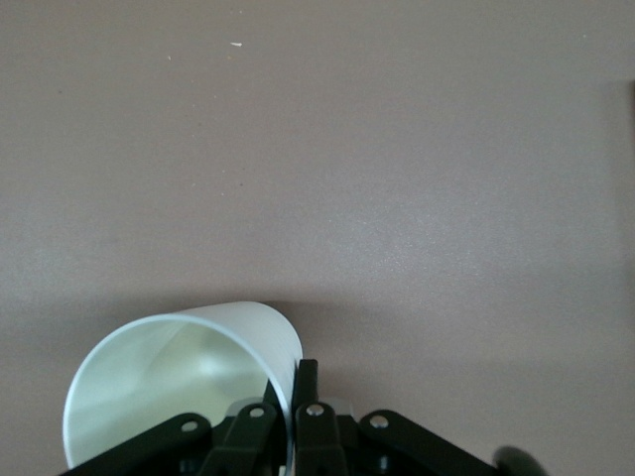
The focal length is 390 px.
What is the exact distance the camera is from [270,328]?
159 mm

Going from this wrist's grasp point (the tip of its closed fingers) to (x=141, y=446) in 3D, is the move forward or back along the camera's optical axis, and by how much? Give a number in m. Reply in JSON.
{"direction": "back", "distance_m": 0.064}

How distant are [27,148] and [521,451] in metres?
0.312

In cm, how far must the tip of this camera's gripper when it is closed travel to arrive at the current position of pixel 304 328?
4.0

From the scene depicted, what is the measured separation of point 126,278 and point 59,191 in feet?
0.203

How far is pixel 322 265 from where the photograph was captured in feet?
0.673

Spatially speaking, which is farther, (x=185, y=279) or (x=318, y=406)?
(x=185, y=279)

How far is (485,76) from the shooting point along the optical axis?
0.215 meters

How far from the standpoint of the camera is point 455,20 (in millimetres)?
218

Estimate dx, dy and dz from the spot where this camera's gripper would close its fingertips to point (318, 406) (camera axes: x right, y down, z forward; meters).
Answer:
(0.010, -0.008, -0.045)

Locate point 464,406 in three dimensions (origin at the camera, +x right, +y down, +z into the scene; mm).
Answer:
(75, 86, 198)

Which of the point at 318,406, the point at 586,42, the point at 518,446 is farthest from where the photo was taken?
the point at 586,42

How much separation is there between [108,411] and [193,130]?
144 mm

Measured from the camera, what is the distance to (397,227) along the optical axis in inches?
8.15

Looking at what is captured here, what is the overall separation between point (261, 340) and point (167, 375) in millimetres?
67

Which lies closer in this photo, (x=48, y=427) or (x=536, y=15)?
(x=48, y=427)

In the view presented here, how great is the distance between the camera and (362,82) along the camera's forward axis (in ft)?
0.705

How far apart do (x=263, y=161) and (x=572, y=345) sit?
0.192 meters

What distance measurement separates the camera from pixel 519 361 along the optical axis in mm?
200

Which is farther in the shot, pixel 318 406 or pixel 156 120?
pixel 156 120

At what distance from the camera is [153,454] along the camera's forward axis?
9.7 centimetres

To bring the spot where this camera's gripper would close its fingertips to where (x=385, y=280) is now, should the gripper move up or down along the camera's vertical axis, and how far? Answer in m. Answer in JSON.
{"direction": "up", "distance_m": 0.038}

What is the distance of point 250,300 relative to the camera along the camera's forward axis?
0.204 meters

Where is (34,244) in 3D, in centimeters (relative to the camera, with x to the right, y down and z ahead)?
(-15.6, 0.3, 20.7)

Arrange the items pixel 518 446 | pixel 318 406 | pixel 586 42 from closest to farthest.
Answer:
pixel 318 406 → pixel 518 446 → pixel 586 42

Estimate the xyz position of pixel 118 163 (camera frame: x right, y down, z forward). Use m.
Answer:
(-0.112, -0.042, 0.211)

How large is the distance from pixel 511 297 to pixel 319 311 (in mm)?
102
